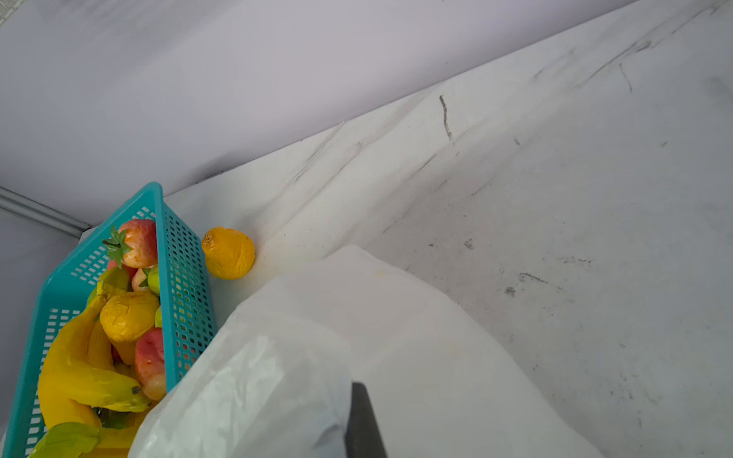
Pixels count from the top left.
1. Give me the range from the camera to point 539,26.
about 39.8 centimeters
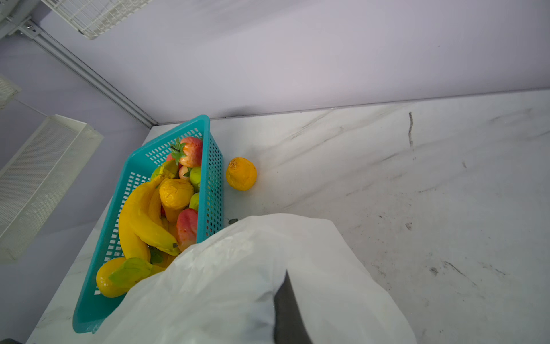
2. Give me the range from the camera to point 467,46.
about 28.6 centimeters
